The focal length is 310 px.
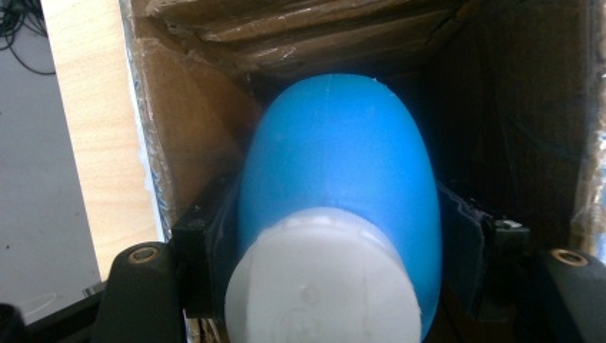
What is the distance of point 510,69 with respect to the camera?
89 mm

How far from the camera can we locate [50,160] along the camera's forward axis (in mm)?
1038

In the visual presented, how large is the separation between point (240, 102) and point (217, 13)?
0.04 meters

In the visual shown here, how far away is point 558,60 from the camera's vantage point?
0.07 metres

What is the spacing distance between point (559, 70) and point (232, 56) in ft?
0.34

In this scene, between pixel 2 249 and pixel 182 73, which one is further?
pixel 2 249

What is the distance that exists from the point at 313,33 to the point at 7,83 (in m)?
1.38

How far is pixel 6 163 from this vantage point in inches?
42.22

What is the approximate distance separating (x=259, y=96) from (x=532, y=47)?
0.11 m

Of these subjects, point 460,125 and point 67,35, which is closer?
point 460,125

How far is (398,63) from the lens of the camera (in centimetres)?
17.9

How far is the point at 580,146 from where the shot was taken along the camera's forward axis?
66mm

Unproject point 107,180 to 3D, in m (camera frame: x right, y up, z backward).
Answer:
(-0.184, -0.008, -0.290)

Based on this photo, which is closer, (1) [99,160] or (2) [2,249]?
(1) [99,160]

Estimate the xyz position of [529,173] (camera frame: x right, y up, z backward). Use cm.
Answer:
(6.2, 0.0, -8.4)

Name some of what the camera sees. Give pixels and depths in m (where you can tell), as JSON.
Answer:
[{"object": "white cap", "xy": [322, 285]}, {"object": "brown box walls", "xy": [193, 129], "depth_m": 0.095}, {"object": "blue bottle", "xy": [336, 156]}]

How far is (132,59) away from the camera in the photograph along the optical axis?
7.8 cm

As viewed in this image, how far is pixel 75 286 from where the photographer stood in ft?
3.54
